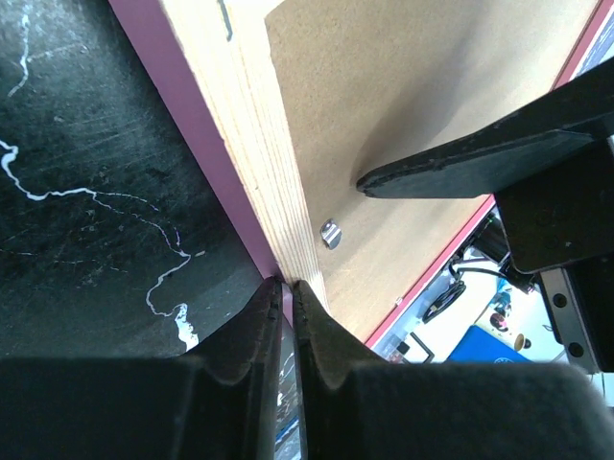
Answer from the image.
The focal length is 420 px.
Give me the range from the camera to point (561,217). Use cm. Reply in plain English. Maybe 16.5 centimetres.
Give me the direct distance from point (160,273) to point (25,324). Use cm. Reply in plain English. It's about 3.6 centimetres.
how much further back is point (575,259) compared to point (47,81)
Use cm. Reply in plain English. Just about 9.7 centimetres.
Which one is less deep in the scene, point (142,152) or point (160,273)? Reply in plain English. Point (142,152) is closer to the camera.
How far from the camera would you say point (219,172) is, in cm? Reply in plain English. Maybe 9.5 centimetres.
